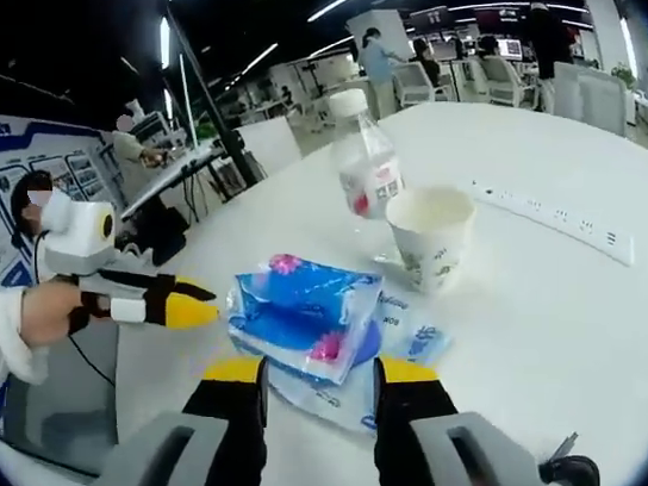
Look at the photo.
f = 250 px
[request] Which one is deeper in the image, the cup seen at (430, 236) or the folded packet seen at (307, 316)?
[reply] folded packet
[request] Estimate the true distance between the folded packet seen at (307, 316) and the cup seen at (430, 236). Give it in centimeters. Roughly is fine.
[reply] 11
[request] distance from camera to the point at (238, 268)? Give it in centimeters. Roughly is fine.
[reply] 35
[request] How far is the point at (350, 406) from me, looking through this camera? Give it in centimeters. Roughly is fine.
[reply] 15
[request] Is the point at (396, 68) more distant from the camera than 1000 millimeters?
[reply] Yep.
